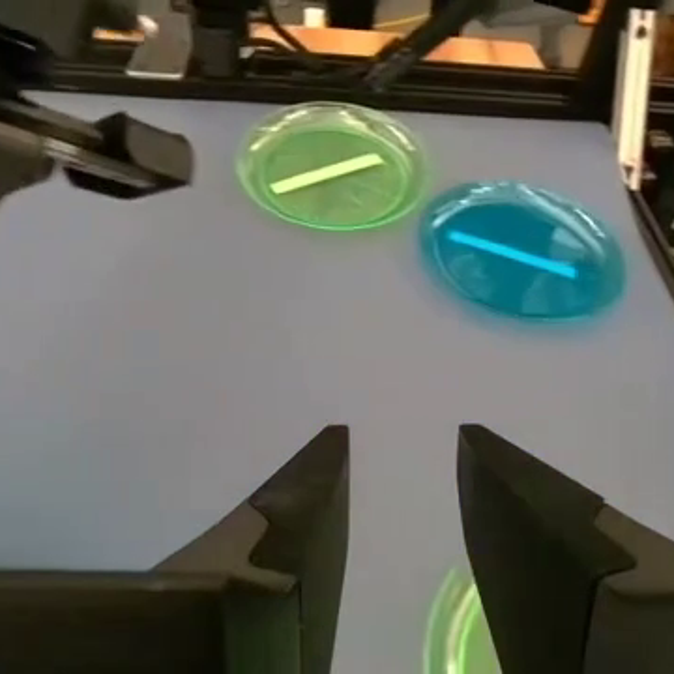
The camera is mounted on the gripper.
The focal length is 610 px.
offset fingertips→the translucent green plate at <332, 161>, gripper frame, all three axes
Measure in mm.
22mm to the left, 24mm up, 440mm forward
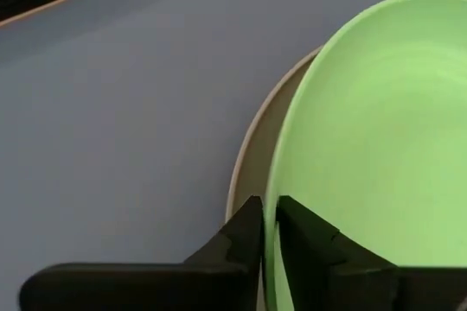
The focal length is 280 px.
offset fingertips→the light green plate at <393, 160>, gripper frame, all three axes
Measure in mm.
65mm to the right, 8mm up, 32mm forward
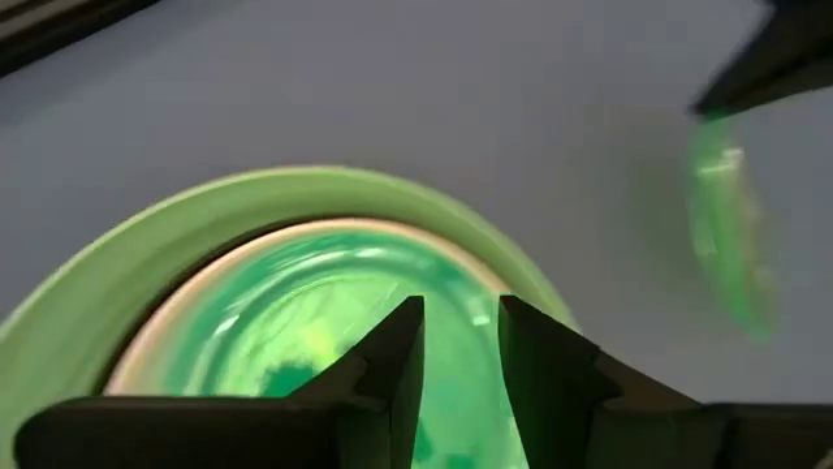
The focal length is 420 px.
offset fingertips→the light green plate at <65, 332>, gripper frame, all three axes
Measure in mm.
153mm to the left, 38mm down, 48mm forward
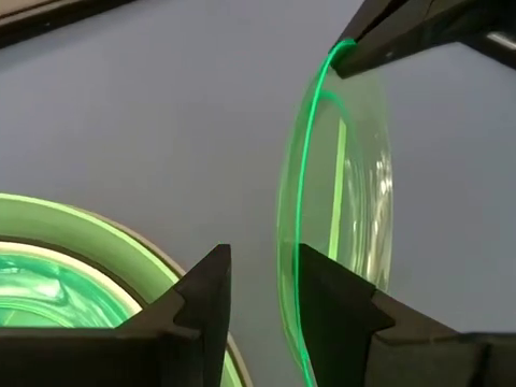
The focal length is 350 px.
offset fingertips→the translucent green plate at <27, 288>, gripper frame, all three axes
Measure in mm.
99mm to the left, 35mm down, 33mm forward
